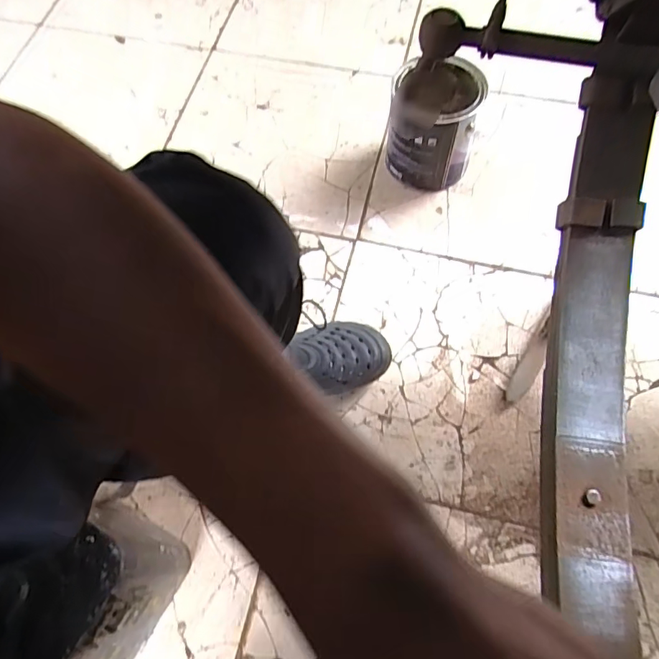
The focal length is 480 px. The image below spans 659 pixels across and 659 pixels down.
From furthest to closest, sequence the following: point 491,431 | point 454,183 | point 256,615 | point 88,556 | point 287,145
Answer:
point 287,145, point 454,183, point 491,431, point 256,615, point 88,556

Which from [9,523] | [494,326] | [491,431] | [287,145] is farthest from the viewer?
[287,145]

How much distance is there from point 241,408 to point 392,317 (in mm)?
634

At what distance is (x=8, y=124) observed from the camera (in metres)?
0.206

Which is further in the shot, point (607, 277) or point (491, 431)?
point (491, 431)

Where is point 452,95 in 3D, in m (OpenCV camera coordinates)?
(0.201, -0.380, 0.812)

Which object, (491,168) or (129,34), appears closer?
(491,168)

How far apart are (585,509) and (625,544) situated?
39 mm

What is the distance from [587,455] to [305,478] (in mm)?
373

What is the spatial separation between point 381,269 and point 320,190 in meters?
0.199

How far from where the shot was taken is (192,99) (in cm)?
106.7

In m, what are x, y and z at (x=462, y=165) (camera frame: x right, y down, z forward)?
(0.225, -0.274, 0.833)

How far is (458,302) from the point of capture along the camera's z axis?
786mm

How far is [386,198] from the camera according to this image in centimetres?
87.9

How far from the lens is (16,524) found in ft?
1.011

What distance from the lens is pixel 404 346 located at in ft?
2.511

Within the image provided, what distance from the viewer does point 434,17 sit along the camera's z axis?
445mm

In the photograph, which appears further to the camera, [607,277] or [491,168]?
[491,168]

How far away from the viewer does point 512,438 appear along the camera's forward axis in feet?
2.261

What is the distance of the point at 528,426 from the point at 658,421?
0.182 meters

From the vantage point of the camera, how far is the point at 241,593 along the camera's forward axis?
60.8cm

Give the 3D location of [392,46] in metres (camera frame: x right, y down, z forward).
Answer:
(0.128, -0.571, 1.017)
